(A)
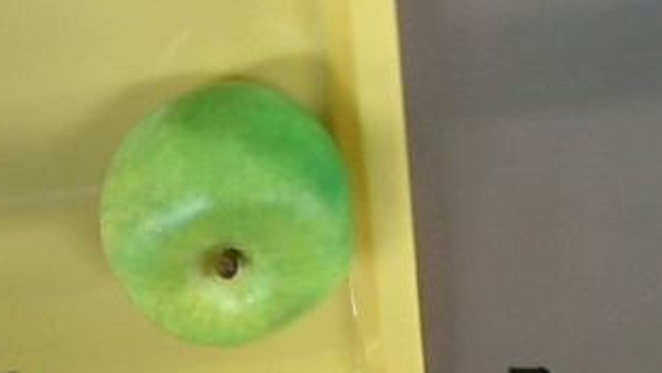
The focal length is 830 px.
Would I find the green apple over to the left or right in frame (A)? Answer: Left.
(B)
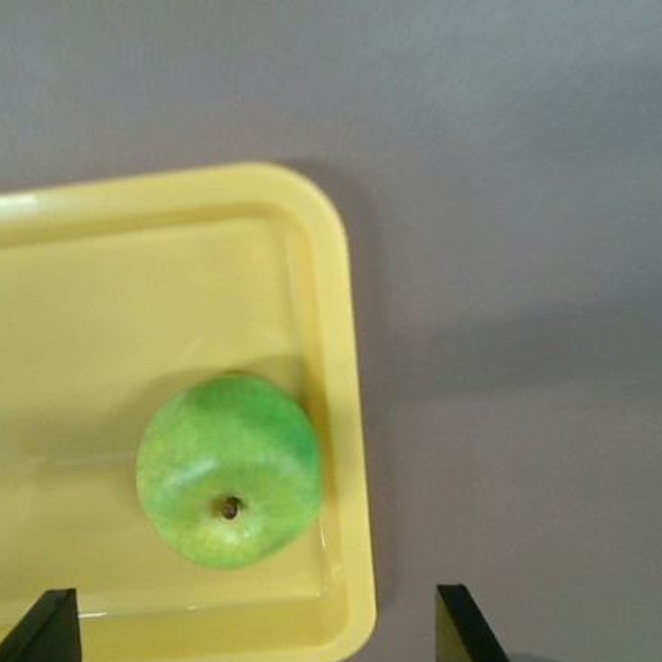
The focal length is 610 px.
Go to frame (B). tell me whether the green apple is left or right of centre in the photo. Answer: Left.
